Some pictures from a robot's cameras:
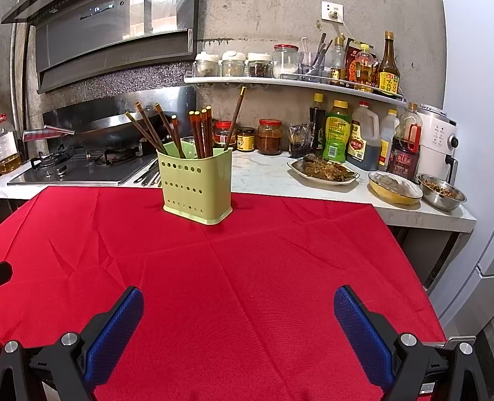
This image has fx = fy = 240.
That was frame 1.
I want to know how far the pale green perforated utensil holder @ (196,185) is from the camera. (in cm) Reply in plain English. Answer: Roughly 43.0 centimeters from the viewpoint.
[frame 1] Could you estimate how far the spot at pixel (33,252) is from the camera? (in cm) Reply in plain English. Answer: I'd say 33.2 centimeters.
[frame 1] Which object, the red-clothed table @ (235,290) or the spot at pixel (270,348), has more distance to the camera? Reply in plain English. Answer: I'd go with the red-clothed table @ (235,290).
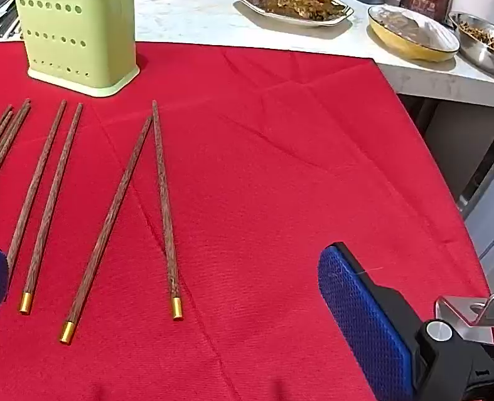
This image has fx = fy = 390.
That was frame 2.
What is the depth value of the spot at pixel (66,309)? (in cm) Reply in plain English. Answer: That's 24.7 centimeters.
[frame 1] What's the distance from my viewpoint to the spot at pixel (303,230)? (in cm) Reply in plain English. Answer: 45.2 centimeters, roughly.
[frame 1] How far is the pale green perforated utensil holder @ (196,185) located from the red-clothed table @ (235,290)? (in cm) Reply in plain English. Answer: I'd say 20.6 centimeters.
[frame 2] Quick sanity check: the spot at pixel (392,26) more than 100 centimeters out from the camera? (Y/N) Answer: N
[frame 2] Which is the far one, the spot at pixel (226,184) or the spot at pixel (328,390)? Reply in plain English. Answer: I think the spot at pixel (226,184).
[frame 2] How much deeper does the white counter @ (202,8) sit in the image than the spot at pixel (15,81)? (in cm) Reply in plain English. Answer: Looks like 22.5 centimeters.
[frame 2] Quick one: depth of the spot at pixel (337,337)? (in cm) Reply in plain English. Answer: Looks like 26.8 centimeters.
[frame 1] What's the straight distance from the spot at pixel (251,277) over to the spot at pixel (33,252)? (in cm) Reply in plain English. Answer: That's roughly 44.3 centimeters.
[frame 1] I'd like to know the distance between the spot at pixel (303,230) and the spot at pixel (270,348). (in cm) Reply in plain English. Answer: roughly 25.6 centimeters
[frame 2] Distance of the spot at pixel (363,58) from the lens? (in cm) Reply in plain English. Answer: Roughly 56.0 centimeters.
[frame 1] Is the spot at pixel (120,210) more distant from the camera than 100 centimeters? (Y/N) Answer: N
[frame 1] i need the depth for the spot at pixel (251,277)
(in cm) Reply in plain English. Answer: Looks like 33.9 centimeters.
